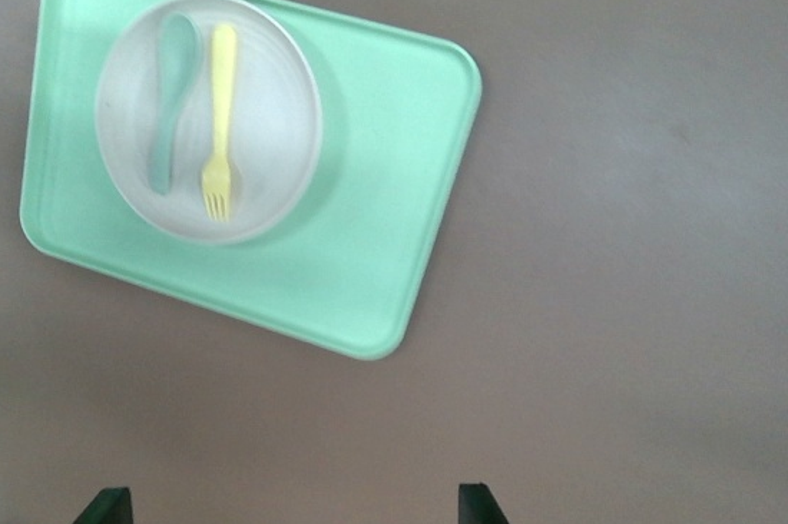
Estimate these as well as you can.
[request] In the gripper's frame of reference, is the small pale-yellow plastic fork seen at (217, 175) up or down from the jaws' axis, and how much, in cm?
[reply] 12.3 up
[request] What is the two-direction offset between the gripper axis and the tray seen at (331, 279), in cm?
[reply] 1.3 to the right; 3.4 up
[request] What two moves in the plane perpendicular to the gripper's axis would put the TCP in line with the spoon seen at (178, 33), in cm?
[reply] 11.0 to the left; 23.4 up
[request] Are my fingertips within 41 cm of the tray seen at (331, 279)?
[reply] Yes
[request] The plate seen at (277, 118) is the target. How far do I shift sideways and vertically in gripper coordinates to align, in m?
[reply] 0.032 to the left; 0.169 up
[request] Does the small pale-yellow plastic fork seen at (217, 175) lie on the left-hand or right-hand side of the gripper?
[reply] left
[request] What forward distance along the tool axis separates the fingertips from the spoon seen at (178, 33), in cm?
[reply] 30.9
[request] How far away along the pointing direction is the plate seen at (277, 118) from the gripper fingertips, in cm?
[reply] 31.5
